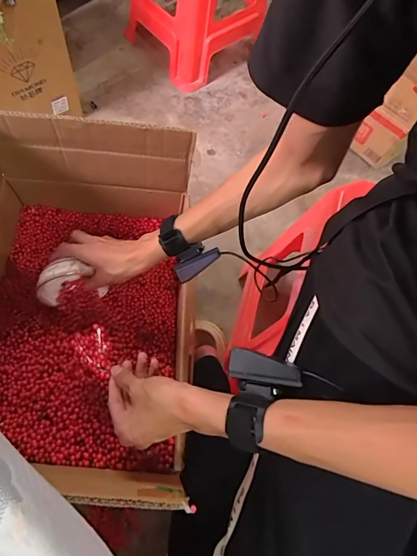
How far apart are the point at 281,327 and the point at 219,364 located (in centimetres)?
21.9

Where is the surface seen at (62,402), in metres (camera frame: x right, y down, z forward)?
(-0.203, 0.169, 0.522)

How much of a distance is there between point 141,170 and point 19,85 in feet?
2.08

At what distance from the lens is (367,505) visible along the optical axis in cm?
37.1

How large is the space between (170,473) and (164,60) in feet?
4.48

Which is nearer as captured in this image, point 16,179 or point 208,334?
point 16,179

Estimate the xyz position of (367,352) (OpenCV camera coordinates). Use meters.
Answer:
(0.138, 0.063, 0.350)

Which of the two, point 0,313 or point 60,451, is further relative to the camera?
point 0,313

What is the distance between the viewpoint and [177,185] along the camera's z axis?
23.60 inches

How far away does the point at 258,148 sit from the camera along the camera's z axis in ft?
4.03

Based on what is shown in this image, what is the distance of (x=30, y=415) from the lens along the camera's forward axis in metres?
0.51

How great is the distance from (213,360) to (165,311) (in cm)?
18.9

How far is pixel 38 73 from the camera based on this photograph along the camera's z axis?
3.067 ft

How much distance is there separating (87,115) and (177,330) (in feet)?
2.95

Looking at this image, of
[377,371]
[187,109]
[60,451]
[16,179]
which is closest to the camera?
[377,371]

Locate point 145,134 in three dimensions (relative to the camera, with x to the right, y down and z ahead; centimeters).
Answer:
(-8.5, -19.4, 48.5)

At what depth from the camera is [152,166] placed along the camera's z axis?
55.7 cm

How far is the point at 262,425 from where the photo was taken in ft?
1.14

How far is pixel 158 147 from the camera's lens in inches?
20.06

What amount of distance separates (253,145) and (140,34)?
64.0 centimetres

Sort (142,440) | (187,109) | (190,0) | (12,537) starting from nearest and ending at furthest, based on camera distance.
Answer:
1. (12,537)
2. (142,440)
3. (190,0)
4. (187,109)

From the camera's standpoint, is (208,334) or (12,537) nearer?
(12,537)

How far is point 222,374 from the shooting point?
0.78 m
